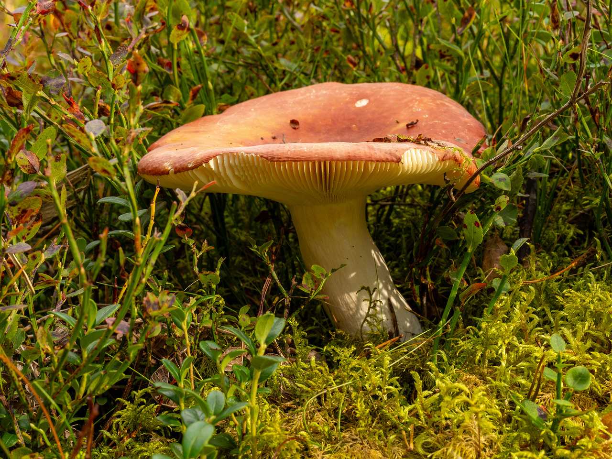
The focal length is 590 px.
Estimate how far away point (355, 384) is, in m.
0.186
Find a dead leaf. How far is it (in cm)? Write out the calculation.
Position in the image: (493, 256)
Opposite edges: (488, 278), (497, 235)
Span in the image = √((497 - 488)² + (278 - 235)²) = 44 px
True span ≈ 1.7 cm
Depth = focal length · true span / span in the image = 590 · 1.7 / 44 = 22.8 cm
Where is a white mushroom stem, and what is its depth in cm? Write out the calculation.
Position in the image: (361, 269)
Opposite edges: (313, 205), (404, 339)
Span in the image = √((404 - 313)² + (339 - 205)²) = 162 px
True span ≈ 6.2 cm
Depth = focal length · true span / span in the image = 590 · 6.2 / 162 = 22.6 cm
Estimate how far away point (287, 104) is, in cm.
25.0
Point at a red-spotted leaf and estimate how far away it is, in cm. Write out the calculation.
Position in the image: (472, 230)
Opposite edges: (470, 210), (474, 248)
Span in the image = √((474 - 470)² + (248 - 210)²) = 38 px
True span ≈ 1.2 cm
Depth = focal length · true span / span in the image = 590 · 1.2 / 38 = 18.6 cm
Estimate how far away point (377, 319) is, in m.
0.217
